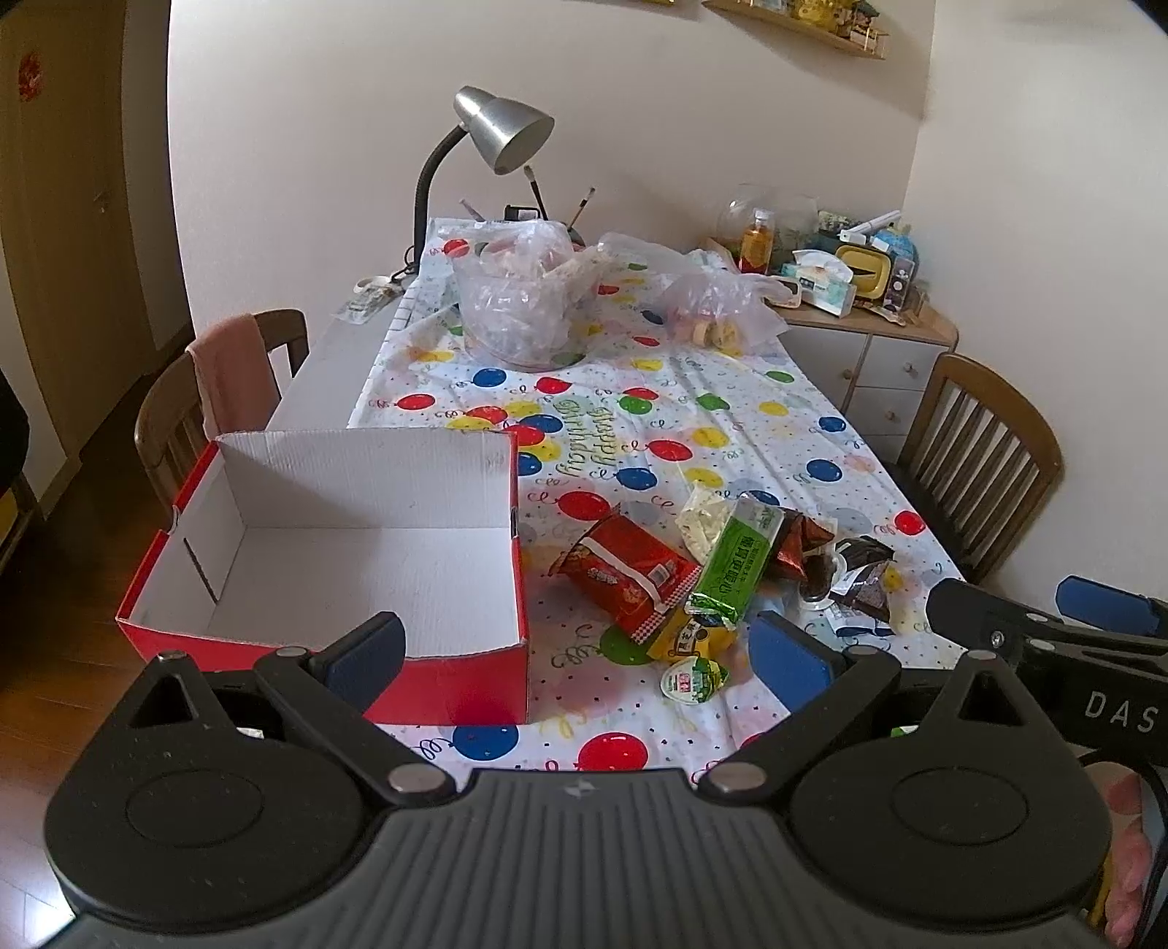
A robot ignoring depth compares the image sizes of the yellow packet seen at (683, 637) and the desk lamp. Would it overestimate or underestimate the true size of the desk lamp relative to the yellow packet seen at (683, 637)?
Underestimate.
Treating the picture as a map oriented with north at the top, which is further south: the green packet seen at (728, 581) or the desk lamp?
The green packet.
From the viewpoint of someone standing in front of the camera but facing toward the lens, on which side, left or right, does the green packet seen at (728, 581) sit relative to the desk lamp?
Left.
If the camera faces along -z, as in OpenGL, which would have the smaller z coordinate, the desk lamp or the yellow packet seen at (683, 637)?
The desk lamp.
Which sits closer to the frame's right border: the desk lamp or the green packet seen at (728, 581)?
The green packet.
